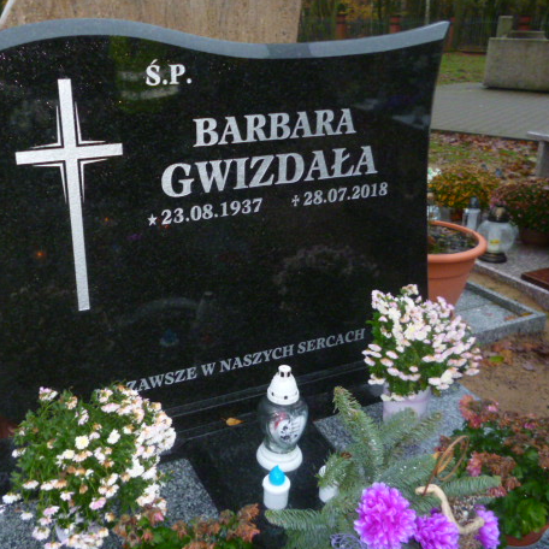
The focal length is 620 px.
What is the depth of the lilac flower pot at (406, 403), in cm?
143.6
